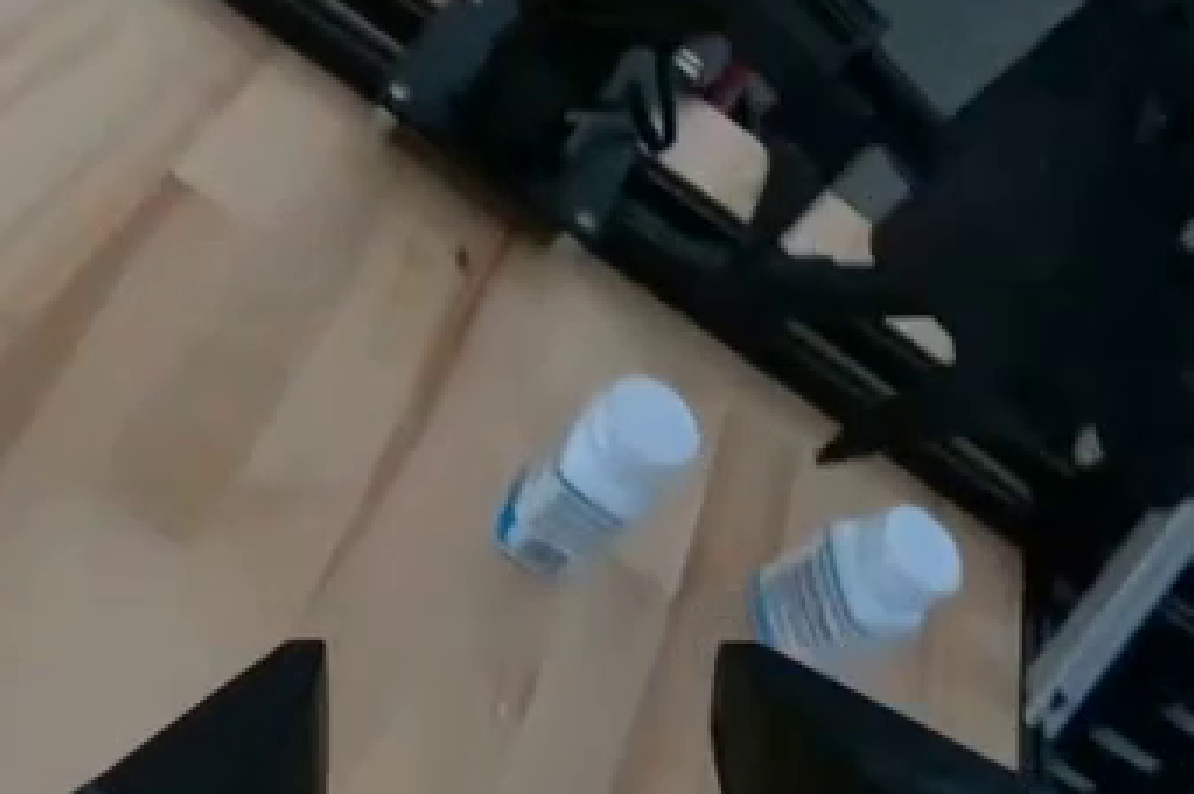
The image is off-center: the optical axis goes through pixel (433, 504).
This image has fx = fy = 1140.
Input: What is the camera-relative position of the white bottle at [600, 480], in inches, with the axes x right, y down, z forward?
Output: 2.4, -0.3, 16.2
